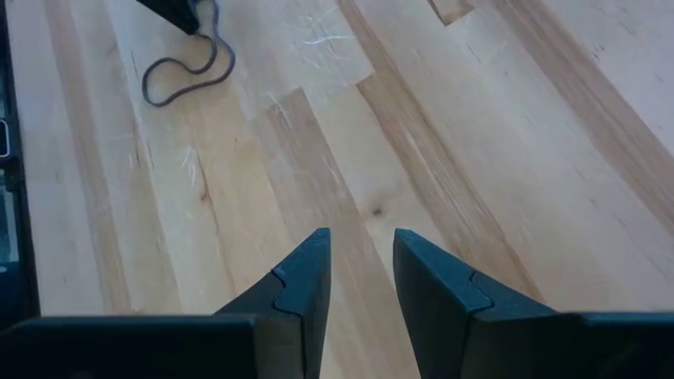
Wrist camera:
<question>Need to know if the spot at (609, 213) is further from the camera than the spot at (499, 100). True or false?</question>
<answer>false</answer>
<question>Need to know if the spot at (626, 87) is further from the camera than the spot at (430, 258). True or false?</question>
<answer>true</answer>
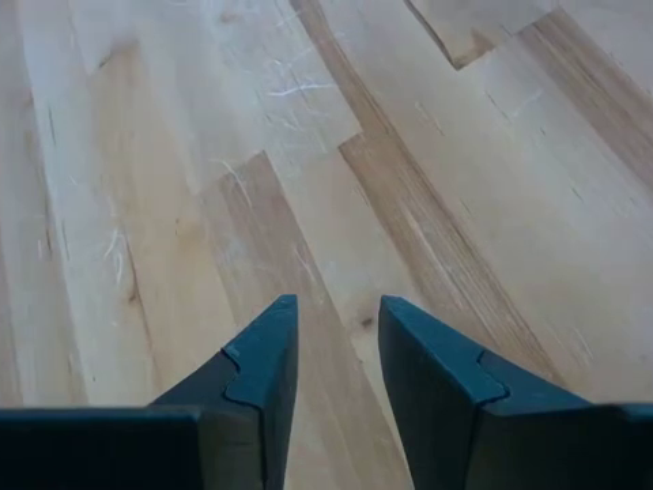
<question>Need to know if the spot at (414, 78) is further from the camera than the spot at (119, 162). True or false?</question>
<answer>false</answer>
